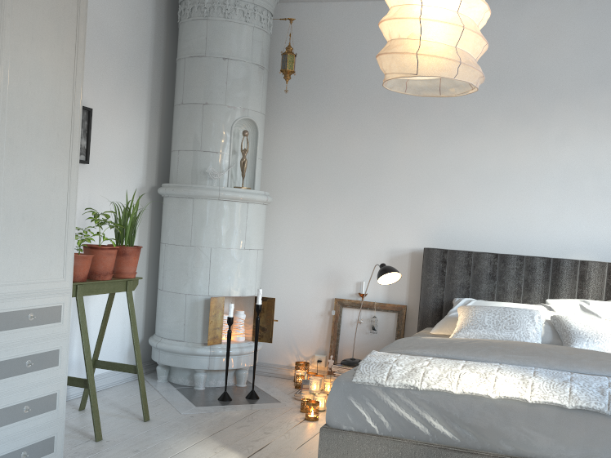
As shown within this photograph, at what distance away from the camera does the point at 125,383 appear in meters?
4.85

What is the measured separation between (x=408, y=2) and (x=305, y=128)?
127 inches

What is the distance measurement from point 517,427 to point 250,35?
3.22 meters

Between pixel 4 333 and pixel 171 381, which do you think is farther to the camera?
pixel 171 381

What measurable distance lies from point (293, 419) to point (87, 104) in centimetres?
223

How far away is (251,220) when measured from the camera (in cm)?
488

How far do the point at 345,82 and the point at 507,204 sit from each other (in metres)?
1.45

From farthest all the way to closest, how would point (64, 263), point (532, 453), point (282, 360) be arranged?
point (282, 360) > point (64, 263) > point (532, 453)

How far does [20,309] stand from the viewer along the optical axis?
116 inches

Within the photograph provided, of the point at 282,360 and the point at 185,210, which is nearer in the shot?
the point at 185,210

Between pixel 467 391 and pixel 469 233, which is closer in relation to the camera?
pixel 467 391

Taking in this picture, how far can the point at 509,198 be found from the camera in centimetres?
482

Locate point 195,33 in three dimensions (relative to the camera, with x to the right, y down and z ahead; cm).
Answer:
(-71, -127, 484)

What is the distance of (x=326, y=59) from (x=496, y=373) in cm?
310

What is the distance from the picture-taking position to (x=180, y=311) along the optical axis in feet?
15.7

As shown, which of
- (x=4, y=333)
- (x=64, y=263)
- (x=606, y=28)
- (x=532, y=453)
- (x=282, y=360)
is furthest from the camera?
(x=282, y=360)

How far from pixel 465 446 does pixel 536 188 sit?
2.48 metres

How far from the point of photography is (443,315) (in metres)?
4.79

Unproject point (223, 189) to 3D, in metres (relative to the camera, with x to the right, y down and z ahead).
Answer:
(-0.53, -0.25, 4.75)

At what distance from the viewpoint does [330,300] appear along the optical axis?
524cm

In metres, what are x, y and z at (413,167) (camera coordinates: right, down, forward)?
(0.76, -0.43, 5.05)

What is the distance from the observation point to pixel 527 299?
15.1 ft

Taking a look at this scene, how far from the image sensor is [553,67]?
15.5ft
